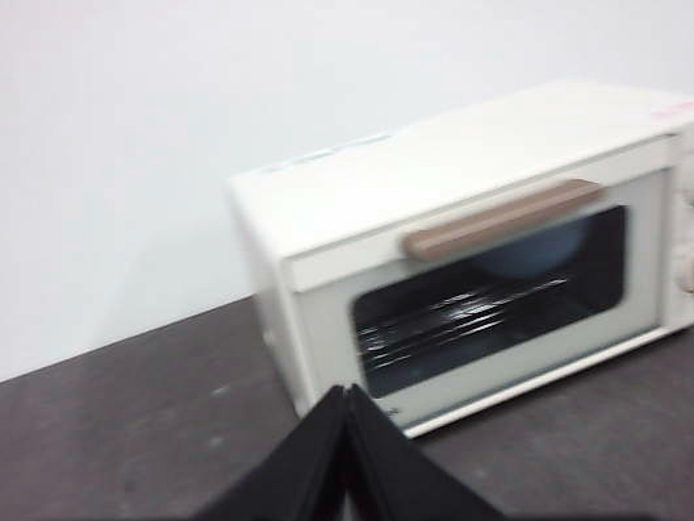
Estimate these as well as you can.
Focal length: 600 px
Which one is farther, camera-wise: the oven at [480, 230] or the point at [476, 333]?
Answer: My answer is the point at [476, 333].
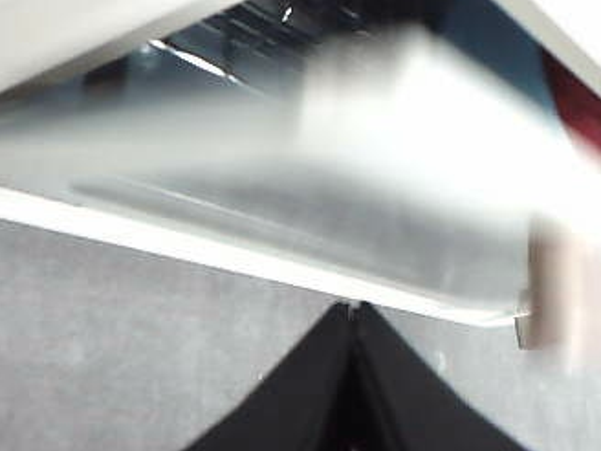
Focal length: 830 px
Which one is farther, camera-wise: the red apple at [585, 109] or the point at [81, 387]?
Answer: My answer is the point at [81, 387].
